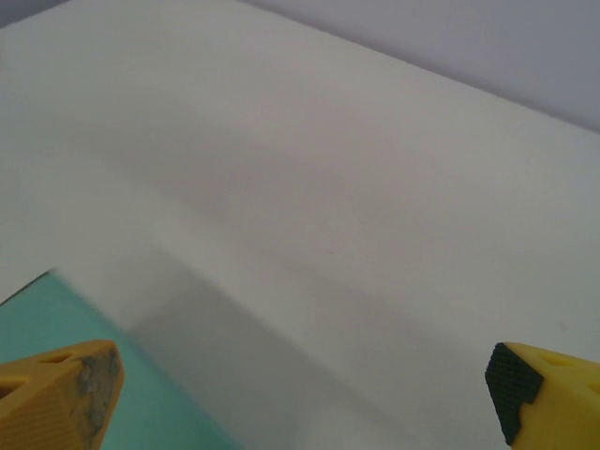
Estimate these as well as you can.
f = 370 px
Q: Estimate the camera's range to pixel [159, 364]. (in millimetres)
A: 259 millimetres.
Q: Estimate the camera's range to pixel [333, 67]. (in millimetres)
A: 483 millimetres.
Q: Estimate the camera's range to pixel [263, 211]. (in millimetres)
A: 340 millimetres.
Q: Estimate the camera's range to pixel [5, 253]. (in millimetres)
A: 306 millimetres.
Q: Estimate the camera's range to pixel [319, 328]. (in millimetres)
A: 278 millimetres.
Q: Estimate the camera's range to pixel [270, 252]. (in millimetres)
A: 315 millimetres.
